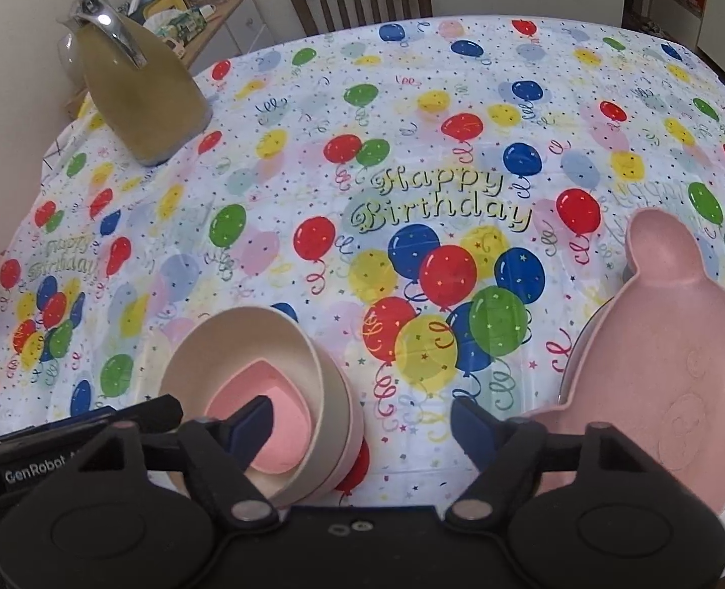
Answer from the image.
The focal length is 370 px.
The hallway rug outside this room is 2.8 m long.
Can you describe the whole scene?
A table is covered with a white cloth printed with colorful balloons and birthday greetings. A gold jug stands toward the back left, with nested bowls at the front left and a pink animal-shaped plate on the right. A black gripper reaches in from the bottom edge, and part of a wooden chair shows behind the table.
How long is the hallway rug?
The hallway rug is 2.8 m long.
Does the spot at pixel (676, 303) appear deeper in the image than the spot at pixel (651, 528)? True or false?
true
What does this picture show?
A black gripper is held over a table covered with a birthday tablecloth, with a jug and some pink and beige dishes on it.
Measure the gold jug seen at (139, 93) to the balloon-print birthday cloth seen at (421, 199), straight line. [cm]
39.3 centimeters
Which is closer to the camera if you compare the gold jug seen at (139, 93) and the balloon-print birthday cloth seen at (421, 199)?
the balloon-print birthday cloth
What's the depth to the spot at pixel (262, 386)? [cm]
21.7 centimeters
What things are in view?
In view are a gold jug, nested beige and pink bowls, a pink animal-shaped plate, a balloon-print tablecloth, part of a wooden chair and a black gripper.
